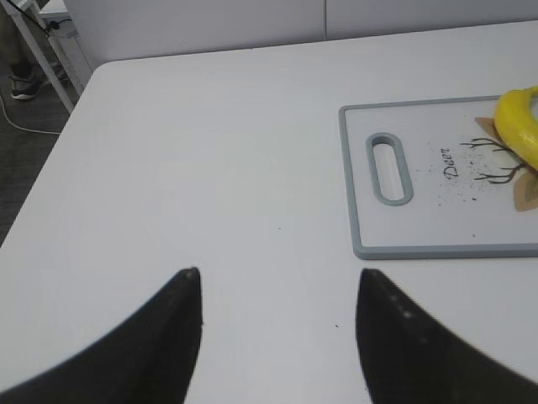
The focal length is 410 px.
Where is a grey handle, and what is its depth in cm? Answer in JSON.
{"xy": [382, 138], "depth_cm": 49.4}
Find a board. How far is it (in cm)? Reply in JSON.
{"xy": [449, 210], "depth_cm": 41.3}
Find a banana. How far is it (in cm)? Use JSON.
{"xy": [516, 125], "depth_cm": 42.7}
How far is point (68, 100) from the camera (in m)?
1.241
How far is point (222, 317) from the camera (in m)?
0.371
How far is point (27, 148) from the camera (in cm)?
176.2
